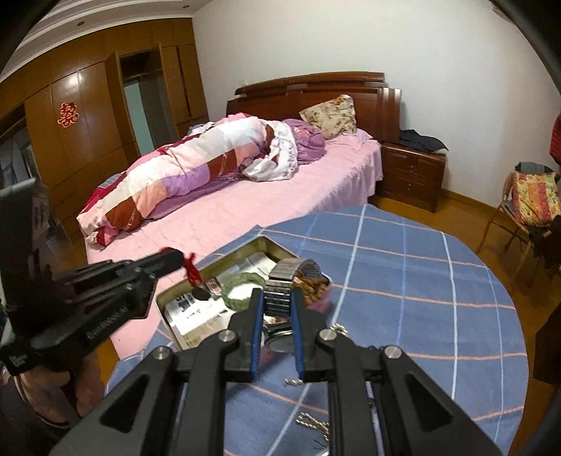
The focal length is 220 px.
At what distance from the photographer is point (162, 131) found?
2560 millimetres

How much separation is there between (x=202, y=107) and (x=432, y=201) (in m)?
3.158

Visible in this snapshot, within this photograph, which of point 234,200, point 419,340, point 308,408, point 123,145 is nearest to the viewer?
point 308,408

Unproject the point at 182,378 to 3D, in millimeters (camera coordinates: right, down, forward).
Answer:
(-33, 51, 62)

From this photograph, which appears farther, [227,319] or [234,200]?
[234,200]

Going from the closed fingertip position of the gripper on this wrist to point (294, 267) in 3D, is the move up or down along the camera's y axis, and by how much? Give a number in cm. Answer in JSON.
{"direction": "up", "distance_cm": 2.0}

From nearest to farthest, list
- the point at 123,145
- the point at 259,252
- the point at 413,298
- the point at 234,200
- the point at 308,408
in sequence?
the point at 308,408, the point at 413,298, the point at 259,252, the point at 234,200, the point at 123,145

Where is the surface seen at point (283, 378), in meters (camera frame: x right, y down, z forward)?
(0.011, 0.156, 0.207)

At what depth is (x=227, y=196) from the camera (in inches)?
36.85

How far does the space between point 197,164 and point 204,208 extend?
21.5 centimetres

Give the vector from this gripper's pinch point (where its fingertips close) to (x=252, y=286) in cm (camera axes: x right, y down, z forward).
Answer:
(-3.2, 3.2, 18.7)

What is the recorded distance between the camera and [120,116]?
5.573ft

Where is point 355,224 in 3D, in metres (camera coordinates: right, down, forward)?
(0.157, -0.029, 0.395)

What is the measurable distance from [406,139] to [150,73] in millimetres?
3305

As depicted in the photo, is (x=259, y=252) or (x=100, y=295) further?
(x=259, y=252)

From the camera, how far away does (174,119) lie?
91.52 inches

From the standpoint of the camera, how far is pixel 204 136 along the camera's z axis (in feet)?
2.972

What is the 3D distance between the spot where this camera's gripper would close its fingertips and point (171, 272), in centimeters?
9.3

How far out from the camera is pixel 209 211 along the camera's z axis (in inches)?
33.00

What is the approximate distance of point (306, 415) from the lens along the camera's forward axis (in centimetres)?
16.5

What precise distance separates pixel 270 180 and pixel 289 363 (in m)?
0.899

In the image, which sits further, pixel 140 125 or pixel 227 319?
pixel 140 125

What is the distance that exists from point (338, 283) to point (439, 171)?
59.14 inches

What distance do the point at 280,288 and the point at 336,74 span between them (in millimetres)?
2058

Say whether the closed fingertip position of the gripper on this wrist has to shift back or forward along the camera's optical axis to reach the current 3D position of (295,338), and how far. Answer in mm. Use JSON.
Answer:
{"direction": "back", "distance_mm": 46}

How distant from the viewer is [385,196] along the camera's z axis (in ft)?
5.144

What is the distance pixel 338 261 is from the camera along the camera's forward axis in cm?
33.6
